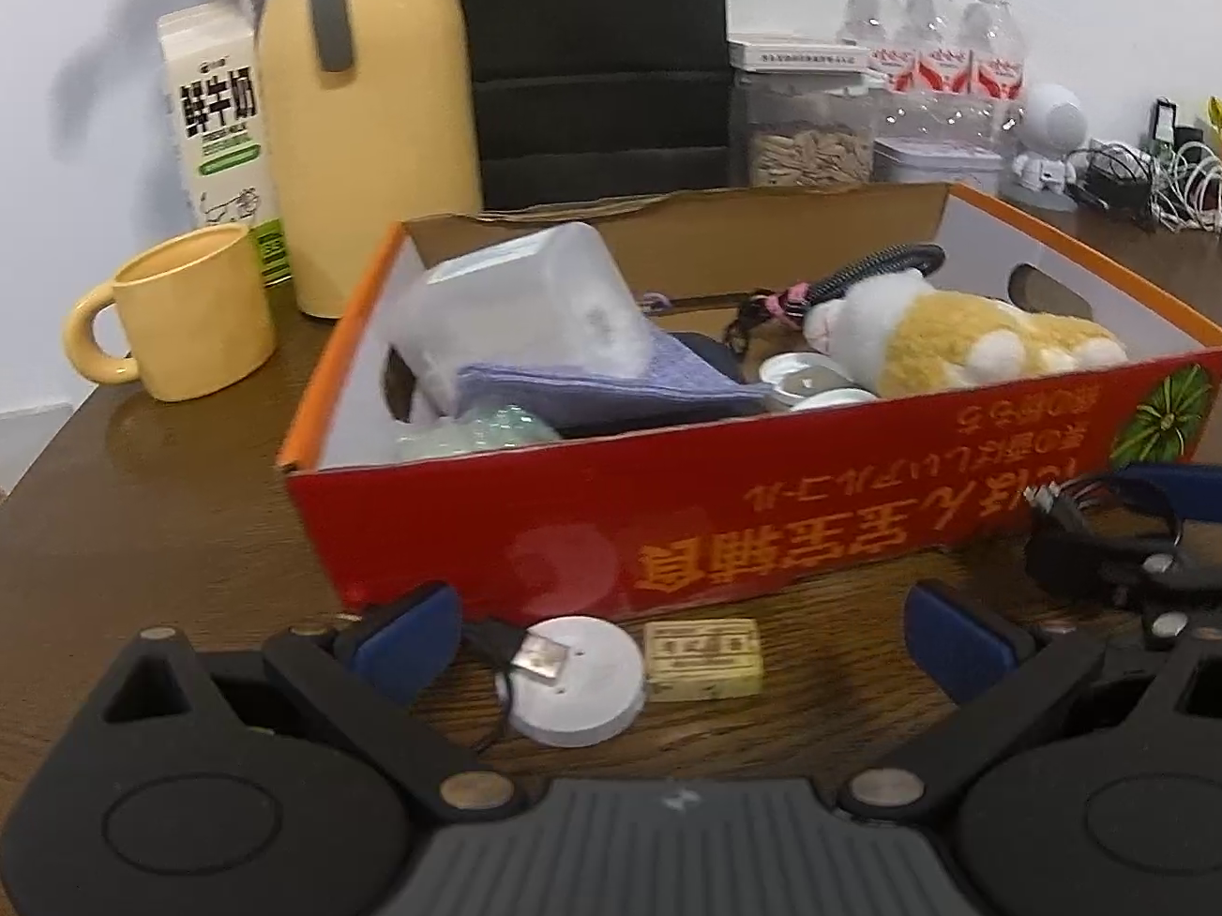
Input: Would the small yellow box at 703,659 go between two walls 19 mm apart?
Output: no
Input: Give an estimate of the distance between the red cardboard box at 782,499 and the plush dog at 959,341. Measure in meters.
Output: roughly 0.086 m
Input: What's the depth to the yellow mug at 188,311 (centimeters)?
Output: roughly 30.6 cm
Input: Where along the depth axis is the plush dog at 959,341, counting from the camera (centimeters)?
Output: roughly 21.8 cm
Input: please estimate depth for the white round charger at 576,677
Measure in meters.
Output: roughly 0.177 m
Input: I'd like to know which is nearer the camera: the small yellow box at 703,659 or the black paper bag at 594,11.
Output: the small yellow box
